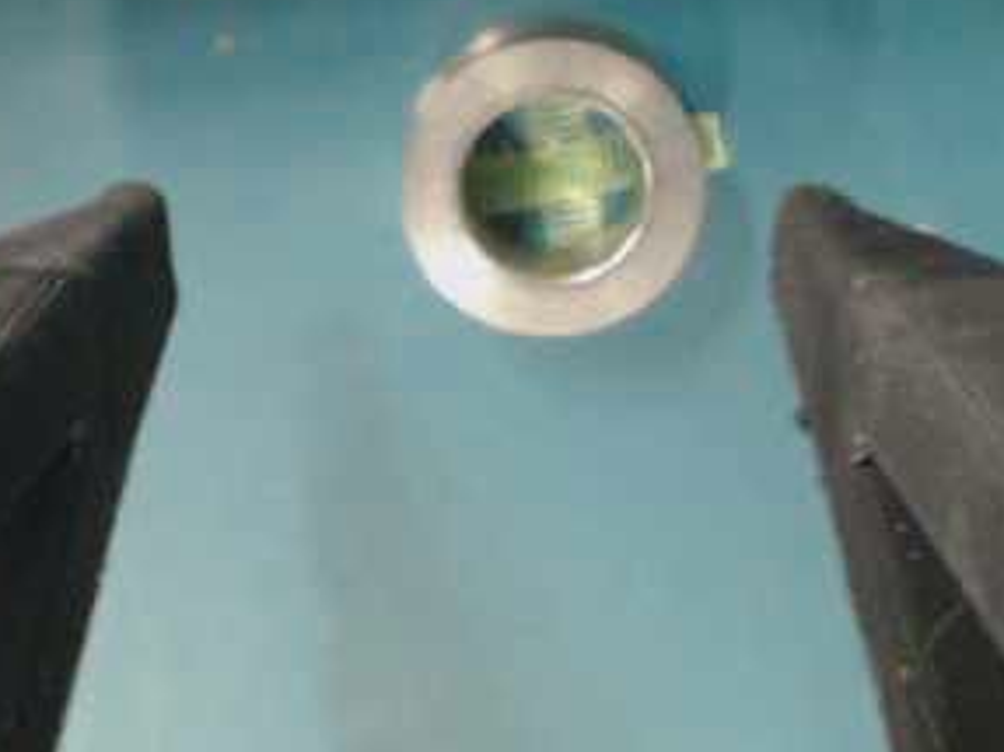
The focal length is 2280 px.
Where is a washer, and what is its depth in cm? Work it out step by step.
Location: (540, 64)
Edges: (554, 26), (554, 334)
Span in the image = 334 - 26 = 308 px
Physical span ≈ 2.6 cm
Distance = focal length · physical span / span in the image = 2280 · 2.6 / 308 = 19.2 cm
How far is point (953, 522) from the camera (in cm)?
12.0
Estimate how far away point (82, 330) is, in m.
0.13
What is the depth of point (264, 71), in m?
0.19
